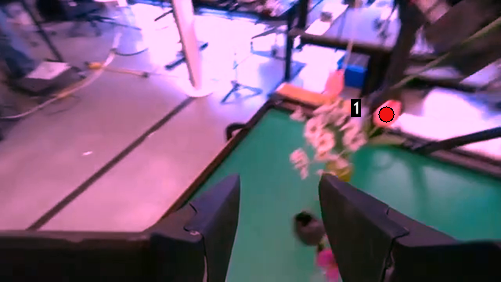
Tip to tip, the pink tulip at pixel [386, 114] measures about 89 millimetres.
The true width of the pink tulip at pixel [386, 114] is 58 millimetres.
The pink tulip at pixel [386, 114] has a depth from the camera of 655 millimetres.
